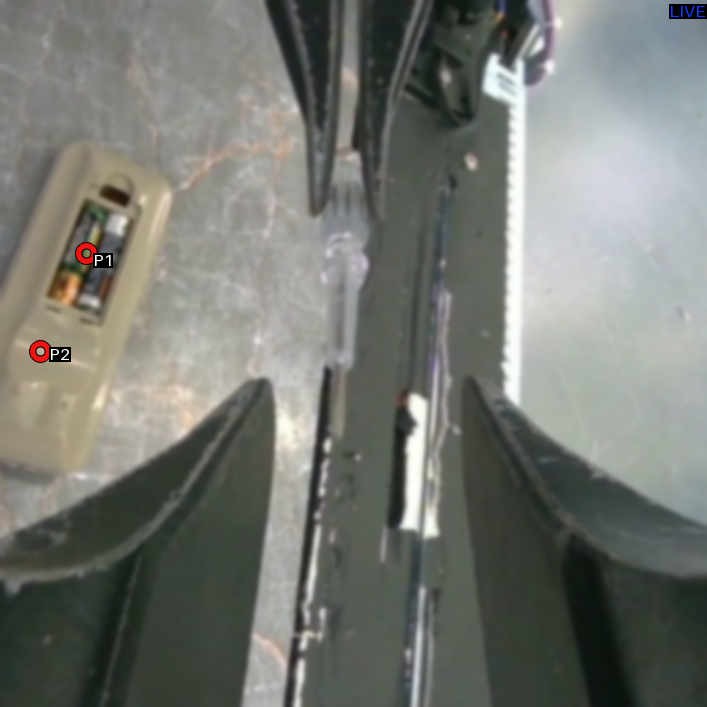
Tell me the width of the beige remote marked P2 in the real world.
Approx. 49 mm
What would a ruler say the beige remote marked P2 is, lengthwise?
Approx. 128 mm
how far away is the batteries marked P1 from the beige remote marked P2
Approx. 44 mm
